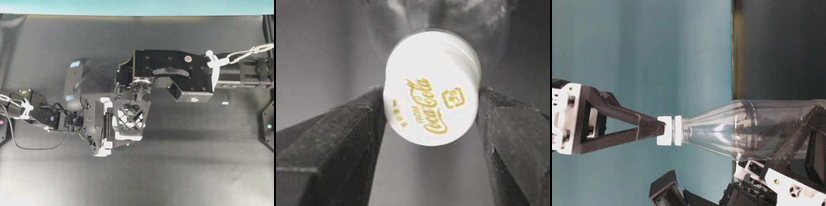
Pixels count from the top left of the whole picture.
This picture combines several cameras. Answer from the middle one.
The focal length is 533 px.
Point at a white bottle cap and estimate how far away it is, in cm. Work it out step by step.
Location: (433, 98)
Edges: (427, 145), (435, 30)
Apparent span = √((435 - 427)² + (145 - 30)²) = 115 px
Physical span ≈ 3.9 cm
Distance = focal length · physical span / apparent span = 533 · 3.9 / 115 = 18.1 cm
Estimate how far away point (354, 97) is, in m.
0.384
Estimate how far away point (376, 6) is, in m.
0.239
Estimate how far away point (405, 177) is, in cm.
40.8
